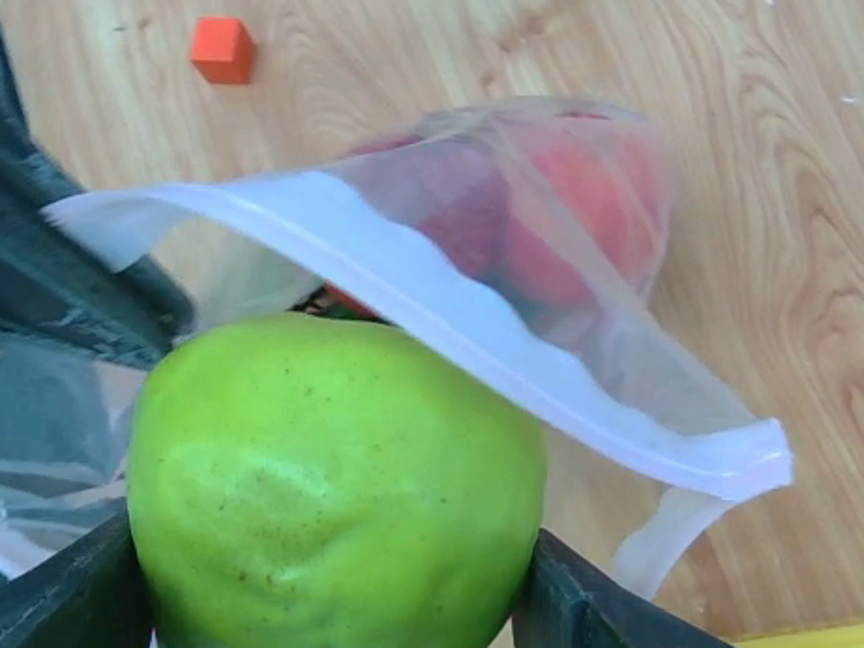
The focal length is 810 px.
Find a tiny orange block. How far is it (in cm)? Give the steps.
Position in the image: (223, 51)
Edge pixels: (190, 50), (255, 50)
Size in the image = 255 - 190 = 65 px
Physical size ≈ 3.6 cm
Distance = focal length * physical size / size in the image = 810 * 3.6 / 65 = 44.9 cm
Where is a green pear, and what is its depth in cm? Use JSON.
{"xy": [338, 467], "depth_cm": 10.8}
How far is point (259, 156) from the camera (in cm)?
44.5
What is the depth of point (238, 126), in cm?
44.9
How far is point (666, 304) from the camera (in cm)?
38.9
